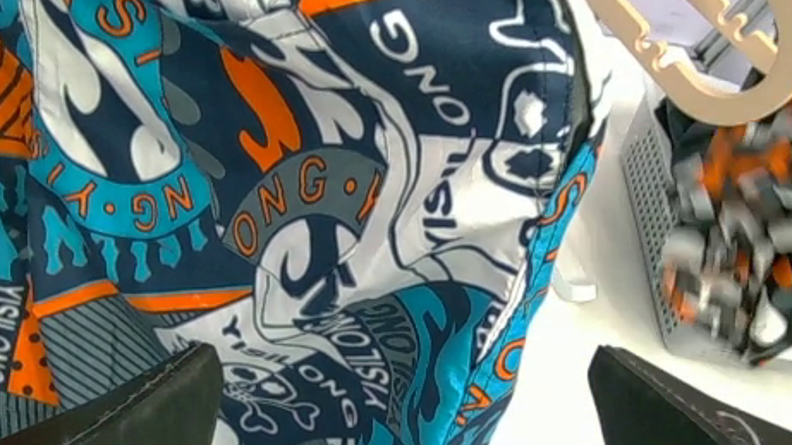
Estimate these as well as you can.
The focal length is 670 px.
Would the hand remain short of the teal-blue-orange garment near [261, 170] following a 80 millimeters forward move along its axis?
yes

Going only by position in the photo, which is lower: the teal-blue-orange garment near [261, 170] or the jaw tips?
the jaw tips

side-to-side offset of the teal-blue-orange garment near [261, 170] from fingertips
7.0 centimeters left

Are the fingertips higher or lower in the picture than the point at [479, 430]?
higher

